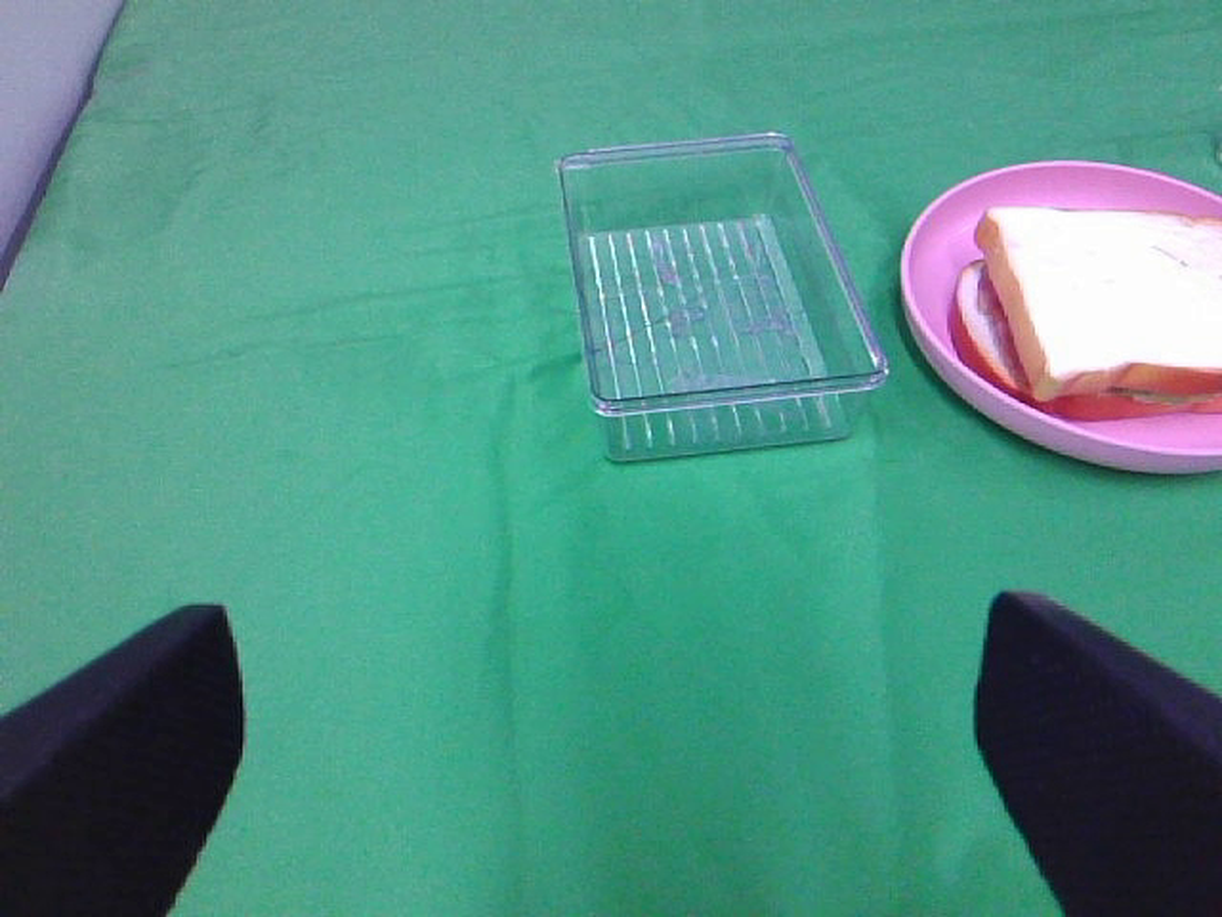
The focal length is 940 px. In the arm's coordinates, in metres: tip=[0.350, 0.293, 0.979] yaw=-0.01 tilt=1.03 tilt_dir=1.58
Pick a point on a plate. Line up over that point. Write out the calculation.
Plate: at (1173, 444)
Spot straight below the gripper: below the image
Gap right in the image ≈ 0.259 m
Gap up in the image ≈ 0.213 m
Image right, in the arm's axes = (cos(yaw), sin(yaw)) = (cos(-0.01), sin(-0.01)) = (1.000, -0.010)
Image up, in the arm's axes = (-sin(yaw), cos(yaw)) = (0.010, 1.000)
Move = gap right × image right + gap up × image up = 0.259 × (1.000, -0.010) + 0.213 × (0.010, 1.000) = (0.261, 0.210) m
Goal = tip + move = (0.350, 0.293) + (0.261, 0.210) = (0.611, 0.503) m
Length of the move = √(0.261² + 0.210²) = 0.335 m
Lined up before moving (within 0.02 m)? 0.335 ≥ 0.02, so no
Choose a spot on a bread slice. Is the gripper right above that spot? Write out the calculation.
Bread slice: at (1110, 295)
Spot straight below the gripper: below the image
Gap right in the image ≈ 0.250 m
Gap up in the image ≈ 0.294 m
Image right, in the arm's axes = (cos(yaw), sin(yaw)) = (cos(-0.01), sin(-0.01)) = (1.000, -0.010)
Image up, in the arm's axes = (-sin(yaw), cos(yaw)) = (0.010, 1.000)
Move = gap right × image right + gap up × image up = 0.250 × (1.000, -0.010) + 0.294 × (0.010, 1.000) = (0.253, 0.291) m
Goal = tip + move = (0.350, 0.293) + (0.253, 0.291) = (0.603, 0.584) m
Length of the move = √(0.253² + 0.291²) = 0.386 m
Lined up (within 0.02 m)? 0.386 ≥ 0.02, so no
